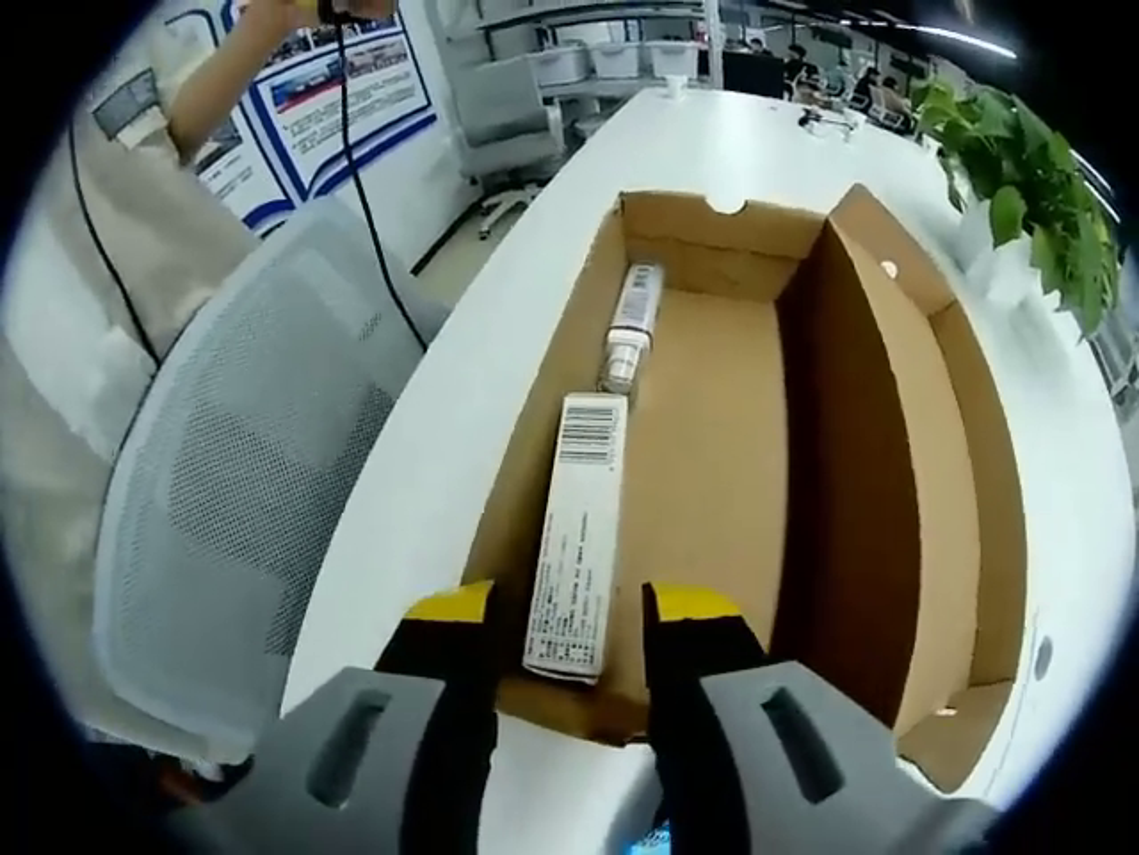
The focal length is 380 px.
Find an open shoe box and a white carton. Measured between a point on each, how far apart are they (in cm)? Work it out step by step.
Open shoe box: at (712, 428), depth ≈ 21.5 cm
White carton: at (579, 535), depth ≈ 13.4 cm
Difference across the image ≈ 9.1 cm
Depth difference = 21.5 - 13.4 = 8.1 cm
Total distance = √(difference across the image² + depth difference²) = √(9.1² + 8.1²) = 12.2 cm
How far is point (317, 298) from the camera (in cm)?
23.5
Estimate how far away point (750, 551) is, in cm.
17.3
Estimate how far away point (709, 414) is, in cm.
22.1
